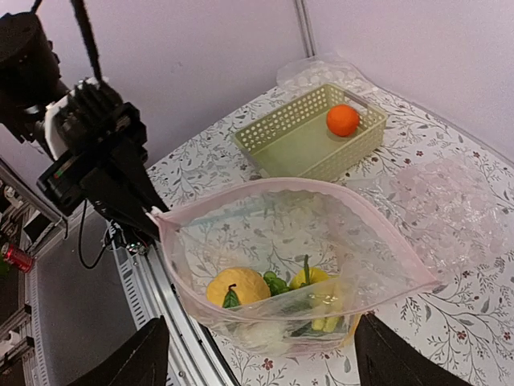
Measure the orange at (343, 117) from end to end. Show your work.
Real size ≈ 7.2 cm
Edges: (343, 104), (343, 136)
Size in pixels = 136 - 104 = 32 px
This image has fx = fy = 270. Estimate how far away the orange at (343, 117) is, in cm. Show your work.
Depth = focal length * real size / size in pixels = 270 * 7.2 / 32 = 60.8 cm
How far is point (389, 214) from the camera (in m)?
0.473
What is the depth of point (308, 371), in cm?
35.4
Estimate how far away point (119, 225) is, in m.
0.621
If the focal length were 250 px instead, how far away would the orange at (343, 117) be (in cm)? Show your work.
Depth = focal length * real size / size in pixels = 250 * 7.2 / 32 = 56.2 cm
